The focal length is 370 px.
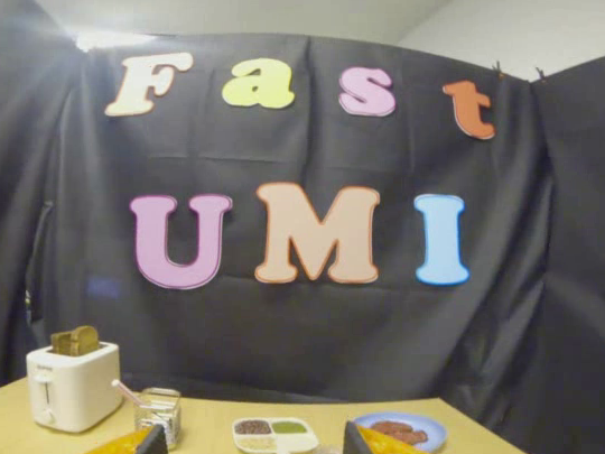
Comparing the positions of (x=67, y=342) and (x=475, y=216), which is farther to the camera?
(x=475, y=216)

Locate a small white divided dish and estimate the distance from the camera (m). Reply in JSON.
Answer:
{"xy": [275, 436], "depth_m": 0.507}

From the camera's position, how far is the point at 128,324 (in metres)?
0.93

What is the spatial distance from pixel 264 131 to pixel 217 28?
74.9 cm

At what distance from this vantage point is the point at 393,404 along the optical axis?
0.76 m

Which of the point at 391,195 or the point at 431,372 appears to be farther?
the point at 391,195

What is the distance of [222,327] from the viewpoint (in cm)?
92.4

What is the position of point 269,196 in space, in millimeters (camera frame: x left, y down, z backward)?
(89, -98, -1015)

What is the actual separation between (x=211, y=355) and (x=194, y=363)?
0.06 m

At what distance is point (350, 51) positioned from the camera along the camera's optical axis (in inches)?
47.59

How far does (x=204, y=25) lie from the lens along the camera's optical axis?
1301 millimetres

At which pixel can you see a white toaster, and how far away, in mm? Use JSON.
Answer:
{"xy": [74, 386], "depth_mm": 480}

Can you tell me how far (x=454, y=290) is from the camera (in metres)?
0.96

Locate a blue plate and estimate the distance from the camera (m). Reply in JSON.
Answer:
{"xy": [434, 434], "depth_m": 0.527}

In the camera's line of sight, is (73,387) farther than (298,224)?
No

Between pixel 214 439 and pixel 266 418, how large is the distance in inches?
4.46

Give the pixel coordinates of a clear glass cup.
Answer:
(159, 415)

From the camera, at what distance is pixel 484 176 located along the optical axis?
107.5 cm

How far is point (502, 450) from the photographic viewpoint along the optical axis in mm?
469

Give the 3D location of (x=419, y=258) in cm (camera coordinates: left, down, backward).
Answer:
(-32.8, 9.1, -99.1)

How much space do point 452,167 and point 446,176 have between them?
0.05 metres
